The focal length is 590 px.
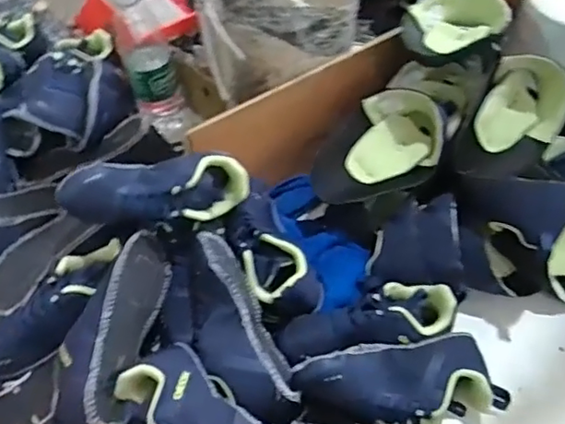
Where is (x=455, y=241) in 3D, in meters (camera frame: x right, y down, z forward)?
(0.192, 0.032, 0.641)

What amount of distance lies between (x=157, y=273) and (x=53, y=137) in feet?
0.99

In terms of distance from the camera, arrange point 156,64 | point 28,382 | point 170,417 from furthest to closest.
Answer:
1. point 156,64
2. point 28,382
3. point 170,417

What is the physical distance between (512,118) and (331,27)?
0.814 feet

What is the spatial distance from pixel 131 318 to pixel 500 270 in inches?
17.01

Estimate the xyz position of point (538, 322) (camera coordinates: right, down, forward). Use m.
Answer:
(0.297, 0.128, 0.667)

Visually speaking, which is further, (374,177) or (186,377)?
(374,177)

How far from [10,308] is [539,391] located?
58.9 centimetres

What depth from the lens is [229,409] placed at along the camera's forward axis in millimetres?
538

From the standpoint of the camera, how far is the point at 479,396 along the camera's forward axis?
22.51 inches

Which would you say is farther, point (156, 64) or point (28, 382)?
point (156, 64)

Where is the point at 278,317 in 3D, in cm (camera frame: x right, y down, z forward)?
(-0.4, 12.0, 66.7)

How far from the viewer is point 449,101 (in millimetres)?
746

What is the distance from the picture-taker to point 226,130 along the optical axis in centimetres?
70.0

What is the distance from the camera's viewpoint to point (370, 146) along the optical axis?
0.73 m

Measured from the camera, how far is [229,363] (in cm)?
57.7

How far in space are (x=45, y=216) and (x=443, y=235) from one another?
1.522 ft

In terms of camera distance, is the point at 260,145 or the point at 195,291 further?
the point at 260,145

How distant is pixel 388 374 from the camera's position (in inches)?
22.38

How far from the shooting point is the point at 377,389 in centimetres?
56.5

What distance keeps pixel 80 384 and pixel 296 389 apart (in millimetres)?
203

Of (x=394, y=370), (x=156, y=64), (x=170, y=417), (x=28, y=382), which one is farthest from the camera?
(x=156, y=64)

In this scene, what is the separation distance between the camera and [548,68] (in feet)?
2.26
